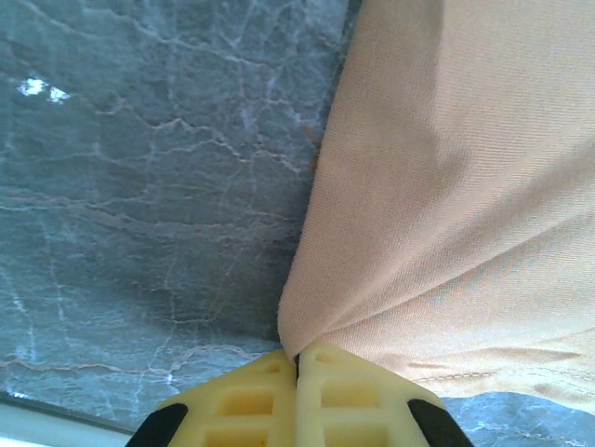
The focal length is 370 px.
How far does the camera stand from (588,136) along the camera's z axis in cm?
8.4

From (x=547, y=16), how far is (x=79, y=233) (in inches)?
4.09

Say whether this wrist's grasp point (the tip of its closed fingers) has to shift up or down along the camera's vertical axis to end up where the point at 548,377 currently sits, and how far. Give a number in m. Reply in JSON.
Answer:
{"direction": "down", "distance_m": 0.021}

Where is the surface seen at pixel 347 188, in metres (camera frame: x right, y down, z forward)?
(0.012, -0.008, 0.081)

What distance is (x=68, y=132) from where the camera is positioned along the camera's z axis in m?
0.067

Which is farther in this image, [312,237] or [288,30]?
[312,237]

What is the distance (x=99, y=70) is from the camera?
0.206 feet

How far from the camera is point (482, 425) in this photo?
148 millimetres

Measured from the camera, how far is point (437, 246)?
9.1cm

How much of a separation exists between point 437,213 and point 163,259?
0.065 m

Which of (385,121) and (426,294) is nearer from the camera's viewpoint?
(385,121)

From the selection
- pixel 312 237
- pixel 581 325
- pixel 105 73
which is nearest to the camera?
pixel 105 73

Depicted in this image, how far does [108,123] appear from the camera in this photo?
67mm

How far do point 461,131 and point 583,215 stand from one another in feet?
0.151

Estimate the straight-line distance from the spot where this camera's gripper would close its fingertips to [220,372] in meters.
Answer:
0.027

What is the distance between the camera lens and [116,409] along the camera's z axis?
0.107 meters

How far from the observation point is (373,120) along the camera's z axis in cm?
7.5

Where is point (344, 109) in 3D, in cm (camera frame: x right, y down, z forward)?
(1.0, -2.3, 7.3)

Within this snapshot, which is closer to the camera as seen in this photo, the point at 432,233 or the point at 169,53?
the point at 169,53

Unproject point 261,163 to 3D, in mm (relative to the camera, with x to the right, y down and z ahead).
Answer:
(-7, -13, 77)

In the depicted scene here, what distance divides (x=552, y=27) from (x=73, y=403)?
0.485ft

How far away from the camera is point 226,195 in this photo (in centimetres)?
7.9

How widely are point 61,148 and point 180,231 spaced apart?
1.09 inches

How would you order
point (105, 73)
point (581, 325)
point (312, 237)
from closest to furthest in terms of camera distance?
point (105, 73), point (312, 237), point (581, 325)

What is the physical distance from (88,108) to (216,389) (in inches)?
2.26

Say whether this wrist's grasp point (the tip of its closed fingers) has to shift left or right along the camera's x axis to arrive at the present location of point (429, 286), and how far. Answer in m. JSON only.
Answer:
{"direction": "right", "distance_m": 0.034}

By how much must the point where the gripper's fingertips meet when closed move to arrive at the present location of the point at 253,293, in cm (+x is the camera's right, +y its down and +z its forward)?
(-1.1, -1.7, 0.0)
